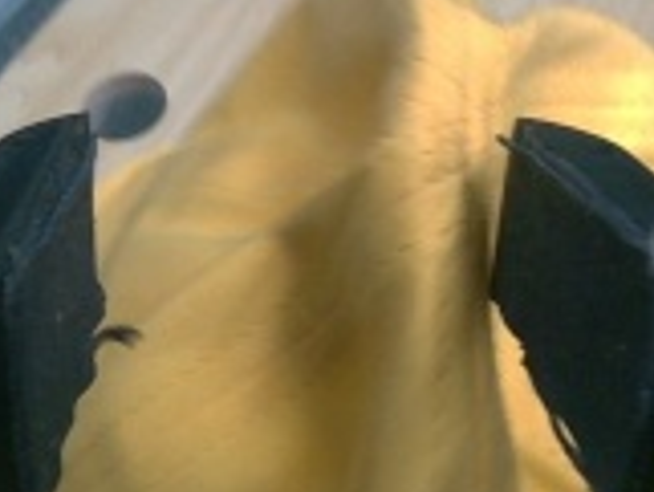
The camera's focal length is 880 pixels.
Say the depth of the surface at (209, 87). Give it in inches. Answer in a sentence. I'd estimate 20 inches.
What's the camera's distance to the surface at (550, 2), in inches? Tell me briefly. About 20 inches.
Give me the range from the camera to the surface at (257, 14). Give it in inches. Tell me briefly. About 21 inches.
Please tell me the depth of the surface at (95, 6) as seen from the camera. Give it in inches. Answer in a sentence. It's 22 inches away.
